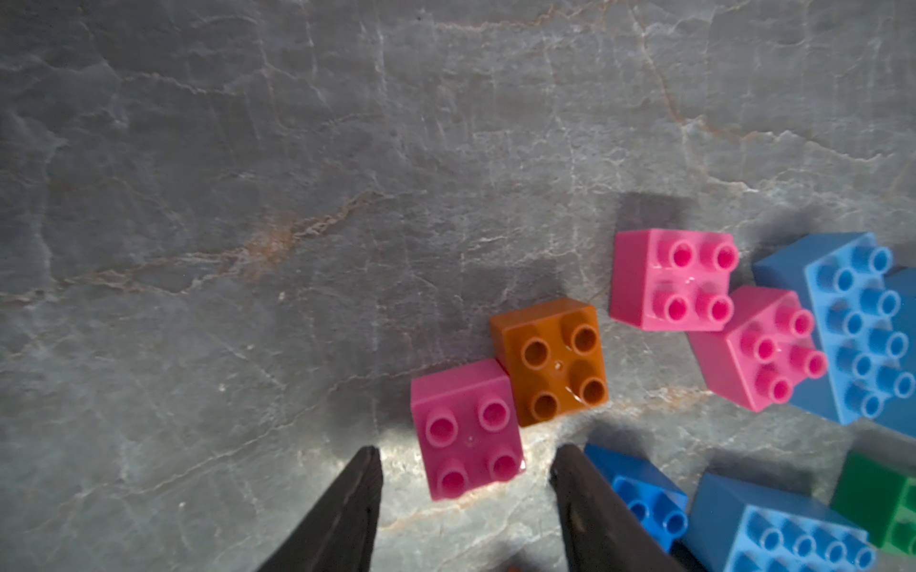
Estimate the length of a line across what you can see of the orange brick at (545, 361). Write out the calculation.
Physical span ≈ 3.0 cm
Edge pixels: (507, 372), (600, 346)
Apparent span = √((600 - 507)² + (372 - 346)²) = 97 px
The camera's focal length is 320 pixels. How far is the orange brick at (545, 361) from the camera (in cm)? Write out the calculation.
Distance = focal length · physical span / apparent span = 320 · 3.0 / 97 = 9.9 cm
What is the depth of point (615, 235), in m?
0.12
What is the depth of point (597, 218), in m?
0.12
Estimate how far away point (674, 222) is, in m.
0.13
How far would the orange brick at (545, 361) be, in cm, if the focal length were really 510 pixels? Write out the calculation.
Distance = focal length · physical span / apparent span = 510 · 3.0 / 97 = 15.8 cm
